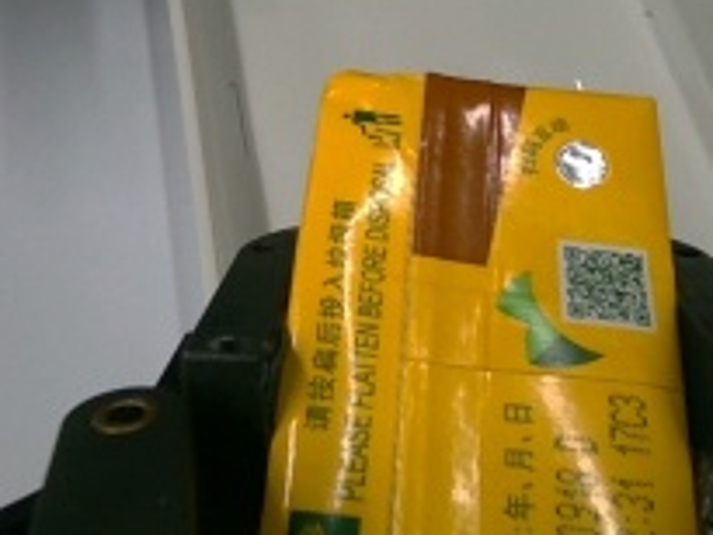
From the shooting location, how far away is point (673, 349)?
80mm

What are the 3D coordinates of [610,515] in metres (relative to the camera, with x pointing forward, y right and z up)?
(0.073, 0.025, -0.024)

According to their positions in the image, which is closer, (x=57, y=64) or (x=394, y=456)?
(x=394, y=456)

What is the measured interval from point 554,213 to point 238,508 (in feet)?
0.15

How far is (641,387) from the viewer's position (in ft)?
0.26

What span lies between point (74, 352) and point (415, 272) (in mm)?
210

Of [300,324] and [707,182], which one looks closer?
[300,324]

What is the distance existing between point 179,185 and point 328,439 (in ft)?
0.74

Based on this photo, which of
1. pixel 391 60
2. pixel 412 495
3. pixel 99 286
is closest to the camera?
pixel 412 495

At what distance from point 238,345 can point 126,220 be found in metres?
0.22

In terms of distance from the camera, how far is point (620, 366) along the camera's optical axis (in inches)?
3.11

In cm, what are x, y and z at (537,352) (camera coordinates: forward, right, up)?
(8.0, 1.9, -0.9)

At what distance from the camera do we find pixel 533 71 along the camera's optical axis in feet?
0.98

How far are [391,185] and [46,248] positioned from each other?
22.4 centimetres

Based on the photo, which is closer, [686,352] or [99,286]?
[686,352]

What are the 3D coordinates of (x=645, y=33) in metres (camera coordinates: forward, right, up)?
(0.304, 0.120, 0.098)

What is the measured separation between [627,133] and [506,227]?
0.070ft

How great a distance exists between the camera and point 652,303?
0.268ft

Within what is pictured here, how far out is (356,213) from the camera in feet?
0.28

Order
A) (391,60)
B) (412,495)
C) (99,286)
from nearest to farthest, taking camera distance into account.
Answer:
1. (412,495)
2. (99,286)
3. (391,60)

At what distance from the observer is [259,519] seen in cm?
7.8

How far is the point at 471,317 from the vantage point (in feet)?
0.27

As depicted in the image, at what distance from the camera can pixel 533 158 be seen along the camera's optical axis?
90mm
